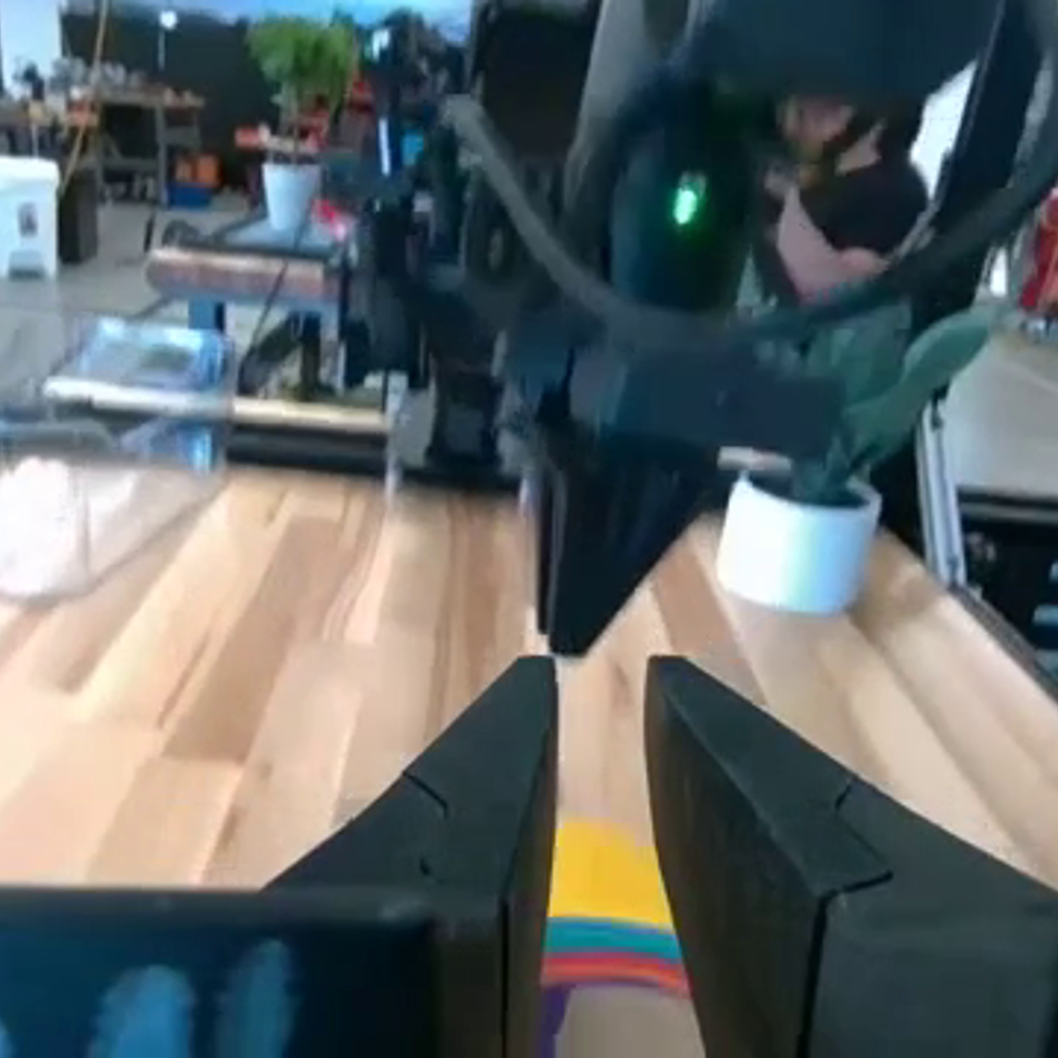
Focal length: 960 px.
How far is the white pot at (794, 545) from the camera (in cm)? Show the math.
Actual span ≈ 9.6 cm
Edges: (721, 542), (868, 550)
Span in pixels = √((868 − 721)² + (550 − 542)²) = 147 px
Depth = focal length × actual span ÷ span in pixels = 960 × 9.6 ÷ 147 = 62.7 cm
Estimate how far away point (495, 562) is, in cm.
65.6
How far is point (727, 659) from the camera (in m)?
0.57
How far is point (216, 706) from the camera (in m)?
0.47
